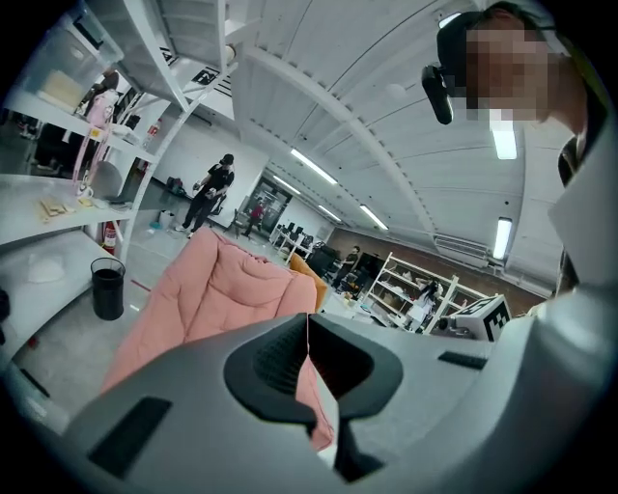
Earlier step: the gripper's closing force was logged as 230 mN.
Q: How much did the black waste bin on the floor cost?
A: Can't tell from the photo.
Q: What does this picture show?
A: It shows a wide-angle view of an indoor workspace with a gripper in the foreground, furniture, shelves and several people.
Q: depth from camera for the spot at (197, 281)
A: Around 18.6 inches.
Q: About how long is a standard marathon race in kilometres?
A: About 42 km.
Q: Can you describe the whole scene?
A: A fisheye camera looks past a grey and black gripper into a large room with a pale, ribbed ceiling and long bright lights. White shelves stand on the left and further back on the right, with a padded seat near the middle. Several people are around the room, including one close to the camera at the upper right whose face is pixelated.
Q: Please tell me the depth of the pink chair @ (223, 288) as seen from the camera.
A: Estimated at 22.0 inches.
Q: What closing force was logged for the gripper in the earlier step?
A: The logged closing force was 230 mN.
